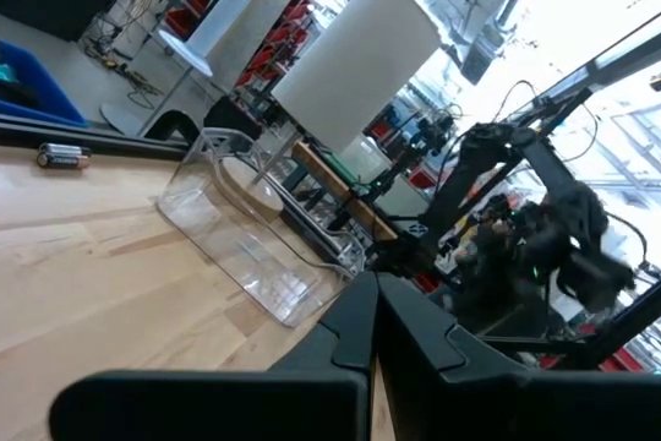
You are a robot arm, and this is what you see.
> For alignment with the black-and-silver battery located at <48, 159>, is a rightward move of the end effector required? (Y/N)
N.
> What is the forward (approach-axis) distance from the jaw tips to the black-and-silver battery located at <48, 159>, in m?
0.271 metres.
